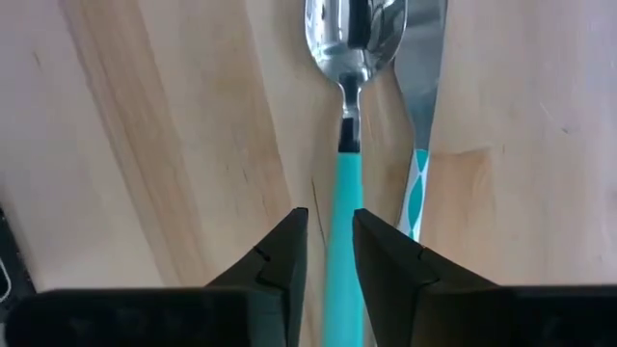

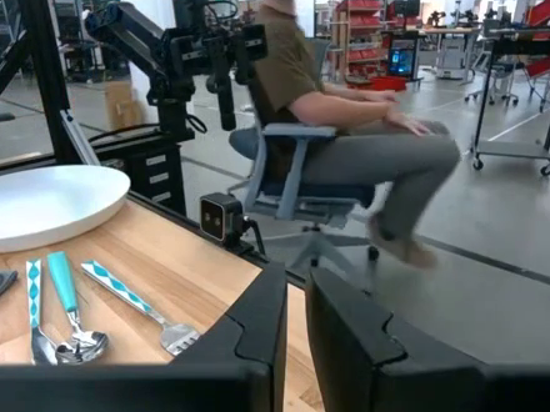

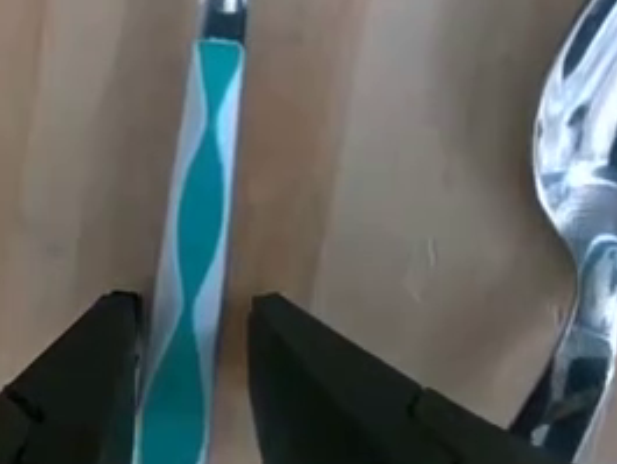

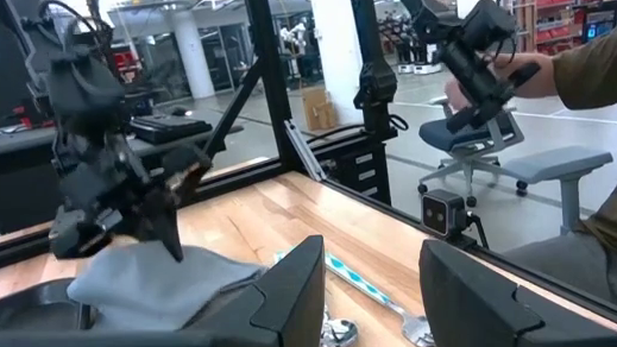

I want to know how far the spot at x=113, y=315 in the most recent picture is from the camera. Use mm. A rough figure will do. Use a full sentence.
The distance from the camera to the spot at x=113, y=315 in the most recent picture is 399mm.
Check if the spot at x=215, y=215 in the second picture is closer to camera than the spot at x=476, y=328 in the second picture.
Yes.
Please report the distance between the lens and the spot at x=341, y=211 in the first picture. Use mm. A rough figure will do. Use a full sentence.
From the lens, the spot at x=341, y=211 in the first picture is about 134mm away.
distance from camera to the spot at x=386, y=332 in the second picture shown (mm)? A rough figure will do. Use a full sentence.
The estimated depth of the spot at x=386, y=332 in the second picture shown from the camera is 68mm.
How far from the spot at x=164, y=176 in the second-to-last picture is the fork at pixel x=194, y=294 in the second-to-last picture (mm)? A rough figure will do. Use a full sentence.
A straight line from the fork at pixel x=194, y=294 in the second-to-last picture to the spot at x=164, y=176 in the second-to-last picture would be 17mm long.
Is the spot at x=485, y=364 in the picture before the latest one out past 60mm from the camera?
Yes.
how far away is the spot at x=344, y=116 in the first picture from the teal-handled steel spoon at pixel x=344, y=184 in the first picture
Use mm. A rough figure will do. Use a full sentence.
The teal-handled steel spoon at pixel x=344, y=184 in the first picture and the spot at x=344, y=116 in the first picture sit about 28mm from each other.
